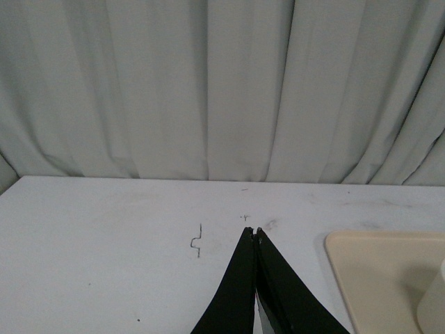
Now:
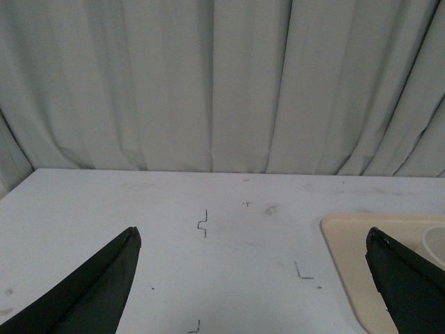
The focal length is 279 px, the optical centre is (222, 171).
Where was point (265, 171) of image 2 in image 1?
[265, 179]
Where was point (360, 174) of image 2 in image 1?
[367, 182]
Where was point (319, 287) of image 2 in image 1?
hidden
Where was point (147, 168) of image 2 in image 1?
[139, 176]
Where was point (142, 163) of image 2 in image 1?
[133, 170]
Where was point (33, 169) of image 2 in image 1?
[18, 176]
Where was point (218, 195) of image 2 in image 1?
[214, 207]
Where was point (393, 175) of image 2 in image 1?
[403, 183]
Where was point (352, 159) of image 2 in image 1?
[358, 168]
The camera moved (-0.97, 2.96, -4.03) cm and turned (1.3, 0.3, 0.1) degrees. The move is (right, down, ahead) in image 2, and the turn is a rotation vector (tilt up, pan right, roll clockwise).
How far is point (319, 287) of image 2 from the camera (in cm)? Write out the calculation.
Same point in image 1: hidden, so can't triangulate
Depth by eye ≈ 36.7 cm
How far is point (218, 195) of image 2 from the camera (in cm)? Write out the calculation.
Same point in image 1: (214, 207)
Lens distortion: small
With the camera's turn undone = (214, 207) rotated by (-1.3, -0.3, -0.1) degrees = (213, 213)
Shift in y = 213 - 195 = 18 px
Pixels from centre = 213 - 171 = 42 px
Depth = (focal length × move down - pixels from centre × move ahead) / shift = (279 × 2.96 - 42 × (-4.03)) / 18 = (825.84 - (-169.26)) / 18 = 995.1 / 18 = 55.3 cm
